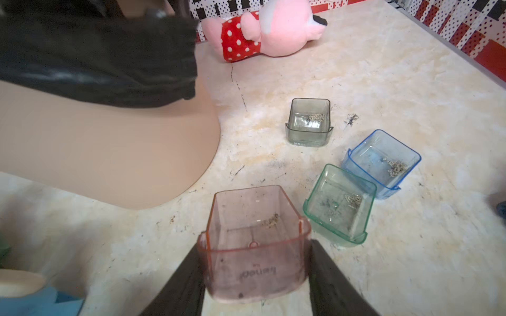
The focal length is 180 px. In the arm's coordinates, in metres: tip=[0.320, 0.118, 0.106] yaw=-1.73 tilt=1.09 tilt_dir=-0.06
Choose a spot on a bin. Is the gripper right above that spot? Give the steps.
Bin: at (109, 152)
Where the gripper would land: (273, 272)
Gap right in the picture ≈ -0.118 m
Gap up in the picture ≈ 0.070 m
Picture right, in the arm's axes = (cos(yaw), sin(yaw)) = (cos(-1.73), sin(-1.73)) = (-0.159, -0.987)
Picture up, in the arm's axes = (-sin(yaw), cos(yaw)) = (0.987, -0.159)
Move = gap right × picture right + gap up × picture up = -0.118 × (-0.159, -0.987) + 0.070 × (0.987, -0.159) = (0.088, 0.105) m
Goal = tip + move = (0.320, 0.118) + (0.088, 0.105) = (0.408, 0.223) m
Length of the move = √(0.088² + 0.105²) = 0.137 m
Lined up (within 0.02 m)? 0.137 ≥ 0.02, so no
